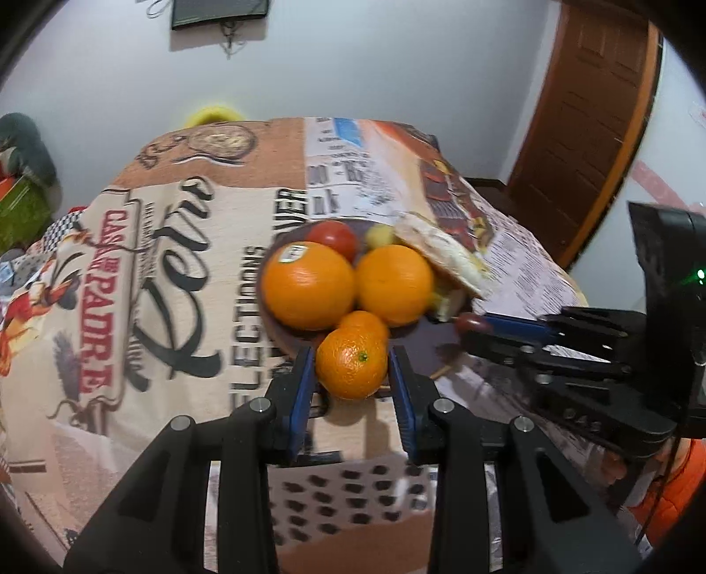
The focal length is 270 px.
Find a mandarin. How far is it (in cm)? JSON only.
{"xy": [351, 364], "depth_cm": 14.9}
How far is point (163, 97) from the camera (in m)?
0.72
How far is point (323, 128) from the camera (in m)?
0.49
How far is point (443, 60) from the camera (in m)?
1.06
